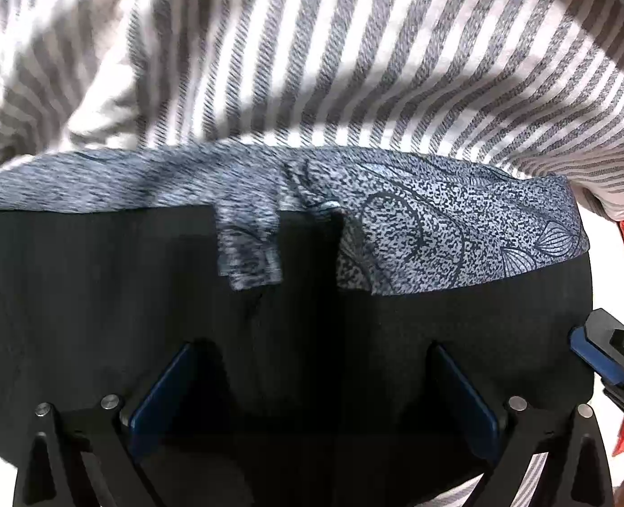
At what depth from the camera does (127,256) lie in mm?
111

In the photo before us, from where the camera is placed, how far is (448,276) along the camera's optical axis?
5.22 inches

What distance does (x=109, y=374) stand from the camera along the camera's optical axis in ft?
0.336

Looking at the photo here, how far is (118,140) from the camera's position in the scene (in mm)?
113

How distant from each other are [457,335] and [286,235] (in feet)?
0.334

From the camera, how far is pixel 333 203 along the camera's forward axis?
0.437 ft

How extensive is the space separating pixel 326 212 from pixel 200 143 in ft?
0.233

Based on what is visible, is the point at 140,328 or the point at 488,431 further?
the point at 140,328

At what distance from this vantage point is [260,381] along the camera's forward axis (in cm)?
11.6

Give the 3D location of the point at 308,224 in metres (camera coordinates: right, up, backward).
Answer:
(-0.002, 0.014, -0.133)

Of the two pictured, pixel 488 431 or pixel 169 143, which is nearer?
pixel 488 431

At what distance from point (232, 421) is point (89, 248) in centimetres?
11.2

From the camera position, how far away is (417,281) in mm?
131

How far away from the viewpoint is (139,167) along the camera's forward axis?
0.113 metres

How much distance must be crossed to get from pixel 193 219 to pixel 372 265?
8.8cm

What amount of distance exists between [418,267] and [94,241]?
0.165m

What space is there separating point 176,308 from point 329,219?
8.4 centimetres

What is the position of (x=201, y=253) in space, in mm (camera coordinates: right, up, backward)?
(-53, 0, -125)

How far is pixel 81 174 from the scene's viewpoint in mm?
107

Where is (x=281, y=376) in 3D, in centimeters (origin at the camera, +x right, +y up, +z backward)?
(-1.4, -5.6, -11.7)

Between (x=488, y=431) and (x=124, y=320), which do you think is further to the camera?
(x=124, y=320)
